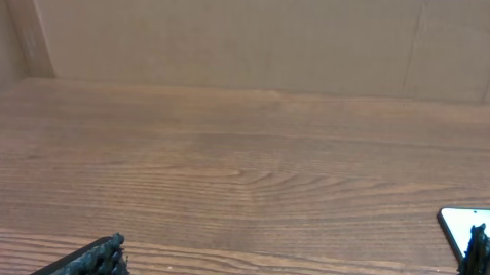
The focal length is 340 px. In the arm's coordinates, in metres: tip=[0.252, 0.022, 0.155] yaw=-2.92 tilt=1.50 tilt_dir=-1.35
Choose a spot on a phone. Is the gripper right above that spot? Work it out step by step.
Phone: at (458, 219)
Spot straight below the gripper: below the image
Error right in the image ~ 0.183 m
Error up in the image ~ 0.183 m
Image right, in the arm's axes = (cos(yaw), sin(yaw)) = (cos(-2.92), sin(-2.92)) = (-0.976, -0.220)
Image up, in the arm's axes = (-sin(yaw), cos(yaw)) = (0.220, -0.976)
Move = error right * image right + error up * image up = 0.183 * (-0.976, -0.220) + 0.183 * (0.220, -0.976) = (-0.138, -0.219) m
Target = tip + move = (0.252, 0.022) + (-0.138, -0.219) = (0.114, -0.197) m
Length of the move = sqrt((-0.138)**2 + (-0.219)**2) = 0.259 m
Lined up (within 0.02 m)? 0.259 >= 0.02, so no
